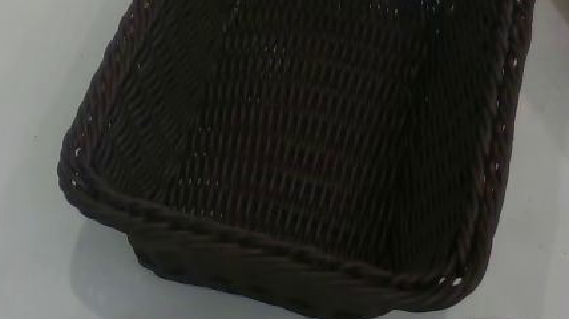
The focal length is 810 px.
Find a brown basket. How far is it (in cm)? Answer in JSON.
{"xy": [291, 132], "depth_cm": 50.3}
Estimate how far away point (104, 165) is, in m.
0.40
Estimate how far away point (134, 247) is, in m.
0.43
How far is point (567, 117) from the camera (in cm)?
52.9
